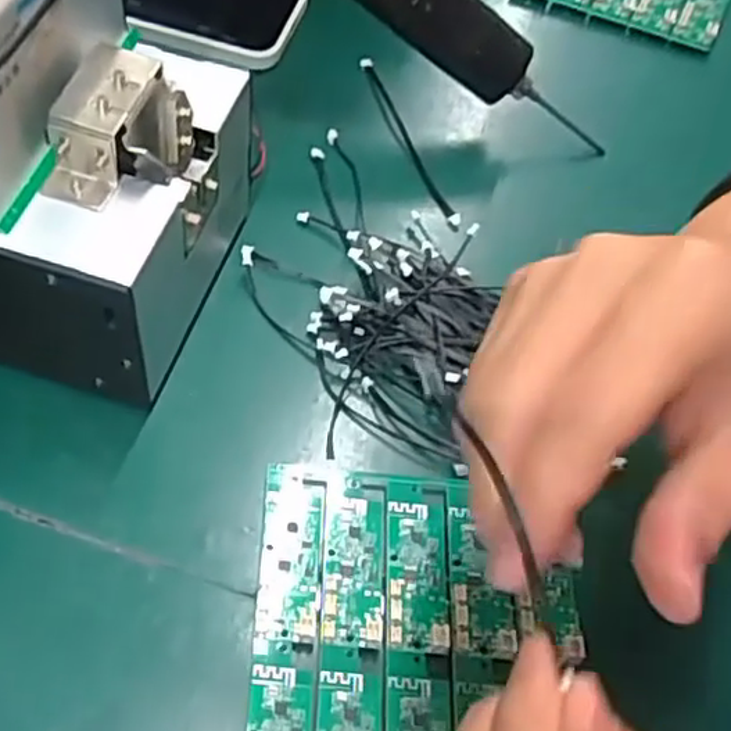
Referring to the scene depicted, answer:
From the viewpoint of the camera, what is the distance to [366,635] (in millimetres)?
300

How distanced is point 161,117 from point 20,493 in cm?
15.8

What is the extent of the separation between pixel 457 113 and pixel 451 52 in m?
0.06

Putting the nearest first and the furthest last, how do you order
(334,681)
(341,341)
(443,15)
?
1. (334,681)
2. (341,341)
3. (443,15)

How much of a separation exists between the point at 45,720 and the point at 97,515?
8.2 cm

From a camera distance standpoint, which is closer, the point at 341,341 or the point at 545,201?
the point at 341,341

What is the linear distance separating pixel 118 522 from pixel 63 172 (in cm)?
13.6

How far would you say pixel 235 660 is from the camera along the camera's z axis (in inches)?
11.63

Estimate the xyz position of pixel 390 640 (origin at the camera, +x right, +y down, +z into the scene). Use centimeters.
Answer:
(0.9, 10.3, 30.0)

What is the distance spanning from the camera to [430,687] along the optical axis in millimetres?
293

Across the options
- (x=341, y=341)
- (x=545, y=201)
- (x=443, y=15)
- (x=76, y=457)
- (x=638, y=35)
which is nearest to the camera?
(x=76, y=457)

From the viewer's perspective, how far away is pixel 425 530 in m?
0.33

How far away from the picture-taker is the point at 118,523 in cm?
31.8

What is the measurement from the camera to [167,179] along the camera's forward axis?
318 mm

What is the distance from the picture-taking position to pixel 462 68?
437mm

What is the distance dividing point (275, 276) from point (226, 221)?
0.04m

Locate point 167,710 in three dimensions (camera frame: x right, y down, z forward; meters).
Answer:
(-0.072, 0.126, 0.282)

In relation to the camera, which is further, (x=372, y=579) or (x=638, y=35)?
(x=638, y=35)

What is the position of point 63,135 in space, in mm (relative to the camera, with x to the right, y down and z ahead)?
(-110, -82, 298)

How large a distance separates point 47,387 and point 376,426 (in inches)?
5.65

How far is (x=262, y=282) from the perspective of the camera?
1.293ft

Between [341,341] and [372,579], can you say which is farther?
[341,341]

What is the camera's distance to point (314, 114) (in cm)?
49.6
